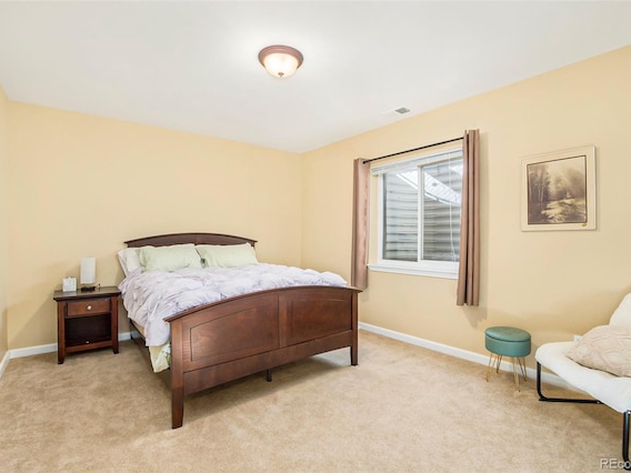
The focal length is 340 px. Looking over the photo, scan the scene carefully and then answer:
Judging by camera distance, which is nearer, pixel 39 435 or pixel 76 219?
pixel 39 435

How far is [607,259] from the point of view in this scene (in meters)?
2.43

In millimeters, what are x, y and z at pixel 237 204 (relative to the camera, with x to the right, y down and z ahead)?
(-1083, -439, 4726)

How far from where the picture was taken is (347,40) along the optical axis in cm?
230

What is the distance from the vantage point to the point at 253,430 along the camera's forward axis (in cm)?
204

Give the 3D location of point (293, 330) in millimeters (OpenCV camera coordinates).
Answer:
(-173, 746, 2717)

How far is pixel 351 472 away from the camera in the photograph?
168cm

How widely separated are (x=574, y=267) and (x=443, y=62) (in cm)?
184

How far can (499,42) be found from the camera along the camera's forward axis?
233 cm

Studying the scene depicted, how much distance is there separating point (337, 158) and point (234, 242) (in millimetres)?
1806

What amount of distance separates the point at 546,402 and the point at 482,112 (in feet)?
7.90

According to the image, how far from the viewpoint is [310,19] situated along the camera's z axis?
209 cm

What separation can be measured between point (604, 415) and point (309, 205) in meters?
3.92

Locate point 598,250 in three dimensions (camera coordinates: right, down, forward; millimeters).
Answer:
(2047, 100, 2466)

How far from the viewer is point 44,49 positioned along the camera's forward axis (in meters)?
2.43

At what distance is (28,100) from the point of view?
331 centimetres

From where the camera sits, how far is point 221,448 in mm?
1876

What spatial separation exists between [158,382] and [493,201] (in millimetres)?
3203

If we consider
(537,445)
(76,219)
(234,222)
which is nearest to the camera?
(537,445)

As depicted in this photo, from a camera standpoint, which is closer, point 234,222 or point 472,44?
point 472,44

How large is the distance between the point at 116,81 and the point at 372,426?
10.9 feet

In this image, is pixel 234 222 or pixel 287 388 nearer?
pixel 287 388

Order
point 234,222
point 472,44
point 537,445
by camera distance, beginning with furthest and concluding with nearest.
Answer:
point 234,222 → point 472,44 → point 537,445
